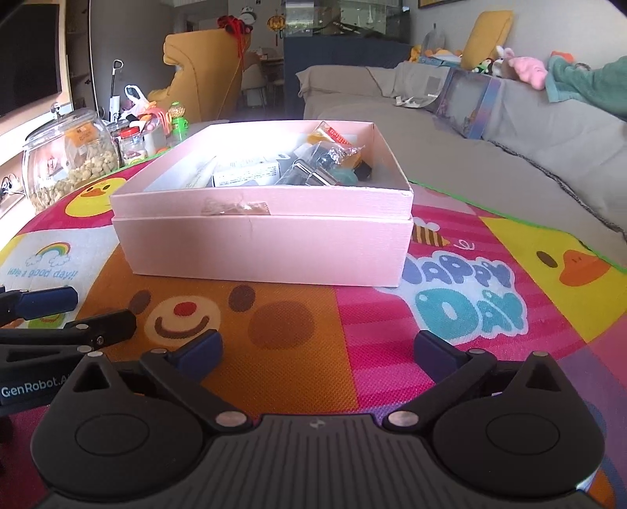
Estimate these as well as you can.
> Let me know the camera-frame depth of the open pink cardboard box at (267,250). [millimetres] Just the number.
174
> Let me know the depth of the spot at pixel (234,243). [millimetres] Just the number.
171
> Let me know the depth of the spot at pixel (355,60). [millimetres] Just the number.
1757
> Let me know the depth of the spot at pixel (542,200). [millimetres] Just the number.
466
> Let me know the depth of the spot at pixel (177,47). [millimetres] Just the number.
1306
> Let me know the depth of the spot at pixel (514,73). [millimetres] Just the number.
709
